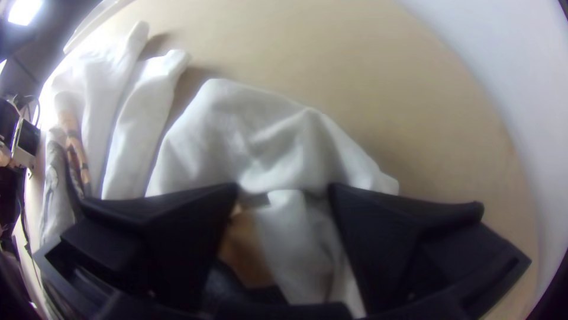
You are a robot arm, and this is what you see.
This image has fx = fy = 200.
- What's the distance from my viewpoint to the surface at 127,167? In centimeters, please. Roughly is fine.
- 11 cm
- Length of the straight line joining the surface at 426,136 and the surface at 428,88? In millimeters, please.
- 51 mm
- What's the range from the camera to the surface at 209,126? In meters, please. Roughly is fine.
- 0.10 m
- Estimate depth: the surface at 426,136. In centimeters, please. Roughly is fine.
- 13 cm
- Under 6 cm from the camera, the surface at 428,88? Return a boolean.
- false
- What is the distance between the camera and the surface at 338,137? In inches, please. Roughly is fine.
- 4 in
